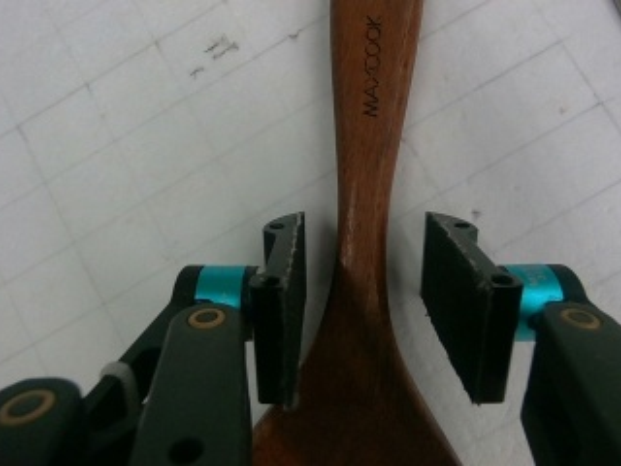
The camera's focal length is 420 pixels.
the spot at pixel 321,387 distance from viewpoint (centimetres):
9
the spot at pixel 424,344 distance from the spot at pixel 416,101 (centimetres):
6
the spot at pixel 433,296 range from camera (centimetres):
9
